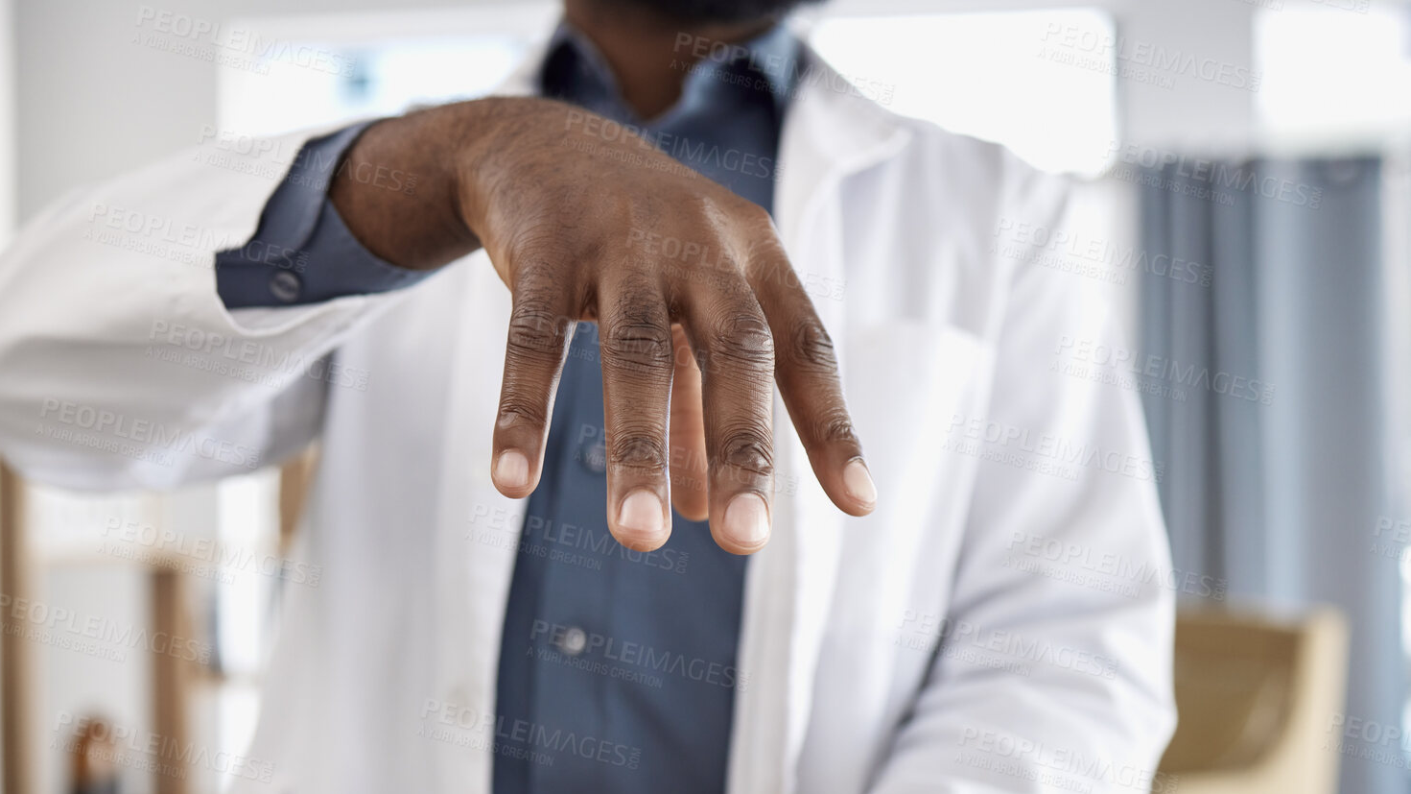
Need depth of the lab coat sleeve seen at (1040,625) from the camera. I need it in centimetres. About 71.1 cm.
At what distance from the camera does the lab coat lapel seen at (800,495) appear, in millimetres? Around 717 mm.
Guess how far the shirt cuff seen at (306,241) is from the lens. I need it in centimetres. Roughly 59.1 cm from the viewpoint.
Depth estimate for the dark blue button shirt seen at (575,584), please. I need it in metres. Approximately 0.754 m.
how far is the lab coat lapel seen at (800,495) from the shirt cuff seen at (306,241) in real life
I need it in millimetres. The distance is about 232 mm.
